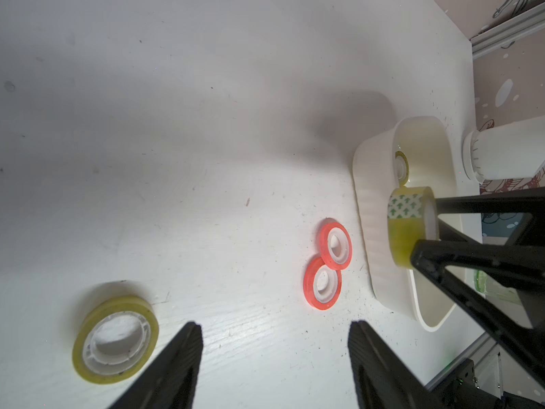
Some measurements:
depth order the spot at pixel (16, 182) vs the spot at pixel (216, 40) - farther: spot at pixel (216, 40)
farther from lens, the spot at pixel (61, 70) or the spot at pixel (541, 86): spot at pixel (541, 86)
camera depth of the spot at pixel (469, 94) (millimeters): 574
